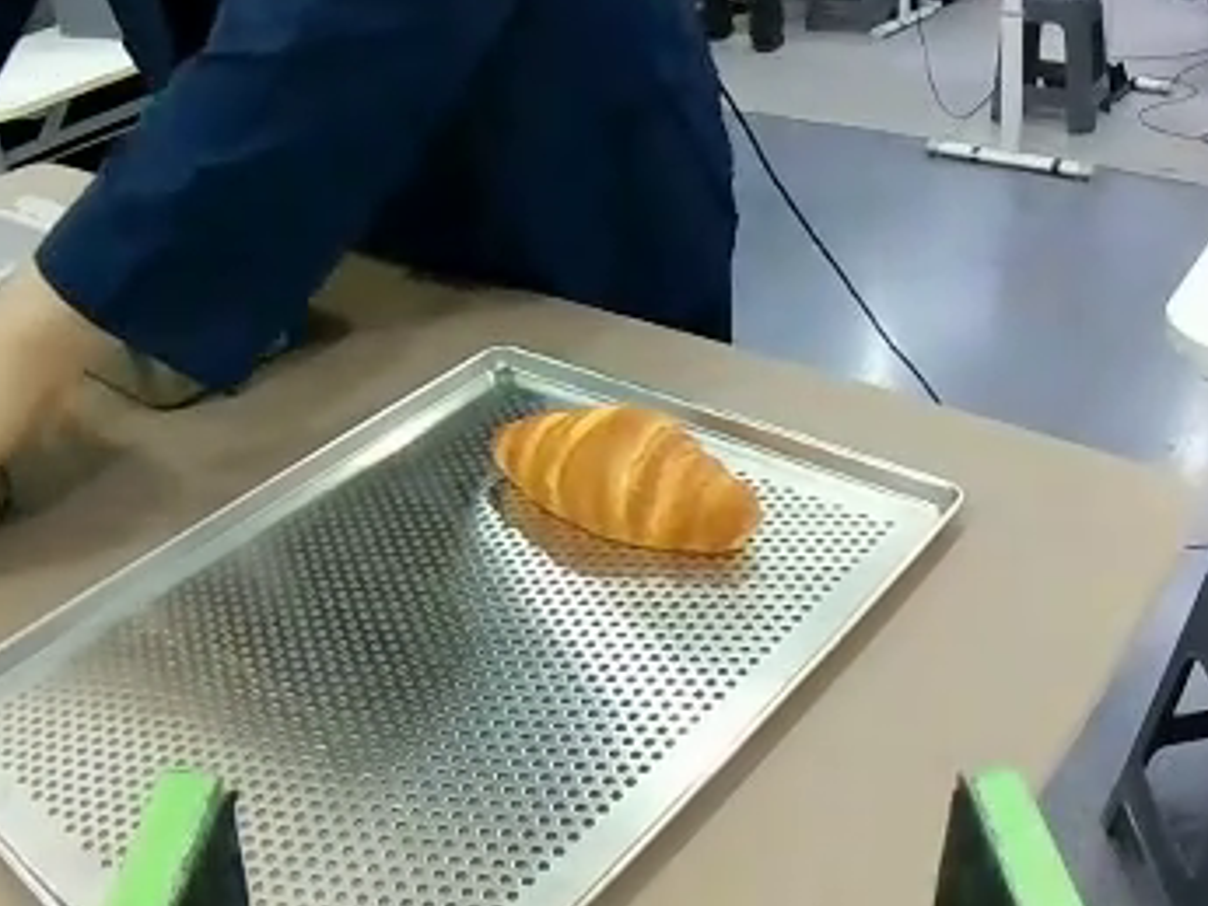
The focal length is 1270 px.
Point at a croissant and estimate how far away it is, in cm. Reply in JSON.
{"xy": [614, 470], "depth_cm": 57.1}
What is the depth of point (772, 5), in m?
4.282
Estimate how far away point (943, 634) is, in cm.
51.2
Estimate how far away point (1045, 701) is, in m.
0.472
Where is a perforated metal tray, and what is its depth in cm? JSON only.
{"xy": [460, 697], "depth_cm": 50.9}
